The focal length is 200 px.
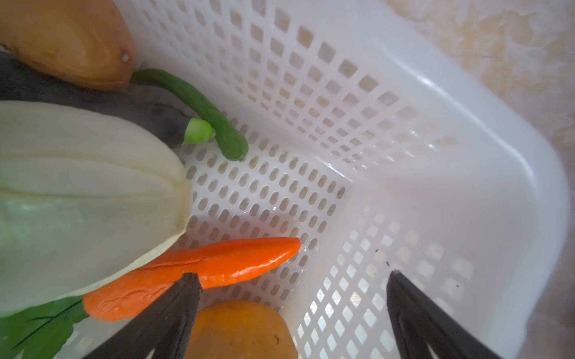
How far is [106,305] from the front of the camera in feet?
0.41

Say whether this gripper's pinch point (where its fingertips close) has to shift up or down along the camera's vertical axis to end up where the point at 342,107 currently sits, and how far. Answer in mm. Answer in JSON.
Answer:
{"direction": "up", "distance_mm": 82}

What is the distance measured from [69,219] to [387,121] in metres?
0.15

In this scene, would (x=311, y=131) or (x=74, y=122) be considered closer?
(x=74, y=122)

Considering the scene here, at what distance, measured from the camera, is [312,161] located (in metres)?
0.18

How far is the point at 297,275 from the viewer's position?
18.1cm

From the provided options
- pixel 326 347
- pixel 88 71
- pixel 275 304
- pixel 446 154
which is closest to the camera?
pixel 446 154

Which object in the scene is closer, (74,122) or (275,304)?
(74,122)

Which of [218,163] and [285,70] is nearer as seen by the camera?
[285,70]

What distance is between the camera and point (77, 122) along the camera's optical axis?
9.3 cm

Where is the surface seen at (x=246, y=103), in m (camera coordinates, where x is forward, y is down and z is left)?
(0.155, -0.049, 0.035)

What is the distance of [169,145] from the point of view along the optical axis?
131mm

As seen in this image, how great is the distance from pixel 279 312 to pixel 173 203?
135 millimetres

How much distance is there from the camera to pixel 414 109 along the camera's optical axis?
82 mm

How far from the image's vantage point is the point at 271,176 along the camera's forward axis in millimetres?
170

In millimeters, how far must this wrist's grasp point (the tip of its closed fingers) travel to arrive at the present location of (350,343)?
78

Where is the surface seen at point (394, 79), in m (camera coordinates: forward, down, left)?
(0.076, -0.032, -0.039)

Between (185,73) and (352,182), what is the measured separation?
0.521 feet

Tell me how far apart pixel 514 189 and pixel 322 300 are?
141mm

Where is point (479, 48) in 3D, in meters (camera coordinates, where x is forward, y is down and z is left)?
(0.186, -0.106, -0.176)

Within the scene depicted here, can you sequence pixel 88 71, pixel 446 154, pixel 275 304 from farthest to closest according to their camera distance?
pixel 275 304 → pixel 88 71 → pixel 446 154

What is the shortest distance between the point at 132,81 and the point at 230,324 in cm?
17.6

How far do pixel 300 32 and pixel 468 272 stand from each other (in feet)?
0.41

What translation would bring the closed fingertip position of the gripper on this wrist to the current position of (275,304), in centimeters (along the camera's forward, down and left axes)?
(8.6, 6.2, 1.3)

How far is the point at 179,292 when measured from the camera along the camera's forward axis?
0.262 ft

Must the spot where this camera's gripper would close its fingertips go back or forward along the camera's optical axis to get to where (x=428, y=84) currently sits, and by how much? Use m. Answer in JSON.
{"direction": "back", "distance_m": 0.021}

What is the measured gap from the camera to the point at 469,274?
9.3 centimetres
